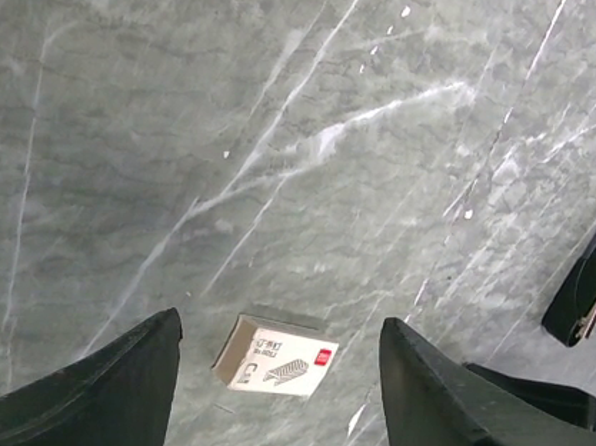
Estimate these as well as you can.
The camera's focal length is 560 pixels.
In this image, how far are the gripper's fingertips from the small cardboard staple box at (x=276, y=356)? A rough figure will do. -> 10 centimeters away.
